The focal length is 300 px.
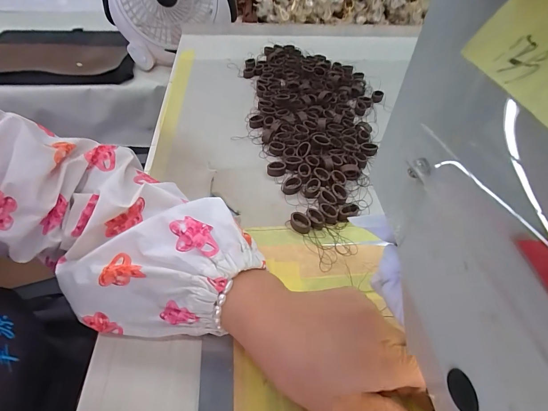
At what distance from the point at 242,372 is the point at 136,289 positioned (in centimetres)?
9.0

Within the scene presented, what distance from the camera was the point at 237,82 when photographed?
0.491 m

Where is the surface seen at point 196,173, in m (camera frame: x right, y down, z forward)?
(-0.087, -0.036, 0.335)

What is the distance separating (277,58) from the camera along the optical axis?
49.8cm

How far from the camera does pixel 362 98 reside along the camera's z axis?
435mm

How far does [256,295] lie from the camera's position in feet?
0.641

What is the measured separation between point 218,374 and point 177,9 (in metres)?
0.634

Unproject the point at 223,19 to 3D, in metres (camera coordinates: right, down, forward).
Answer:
(-0.103, -0.384, 0.618)

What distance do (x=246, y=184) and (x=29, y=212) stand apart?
185mm

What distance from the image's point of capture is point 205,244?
19.4 cm

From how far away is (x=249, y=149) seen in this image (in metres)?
0.364

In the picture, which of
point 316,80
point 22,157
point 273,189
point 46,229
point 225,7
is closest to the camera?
point 22,157

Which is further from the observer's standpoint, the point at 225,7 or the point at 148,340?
the point at 225,7

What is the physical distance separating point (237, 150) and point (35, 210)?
21.5cm

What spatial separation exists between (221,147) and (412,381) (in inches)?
11.74

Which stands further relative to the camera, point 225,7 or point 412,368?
point 225,7

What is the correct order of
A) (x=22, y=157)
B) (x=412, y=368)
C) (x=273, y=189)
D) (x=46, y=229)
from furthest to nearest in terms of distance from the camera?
(x=273, y=189) > (x=46, y=229) > (x=22, y=157) > (x=412, y=368)

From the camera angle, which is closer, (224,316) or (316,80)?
(224,316)

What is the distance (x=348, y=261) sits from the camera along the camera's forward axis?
26.0cm

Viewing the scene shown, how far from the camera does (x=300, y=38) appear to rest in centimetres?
61.0

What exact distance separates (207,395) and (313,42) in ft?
2.103

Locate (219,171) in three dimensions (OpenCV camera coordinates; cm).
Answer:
(-6.0, -3.9, 33.5)

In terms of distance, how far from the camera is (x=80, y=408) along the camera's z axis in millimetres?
192
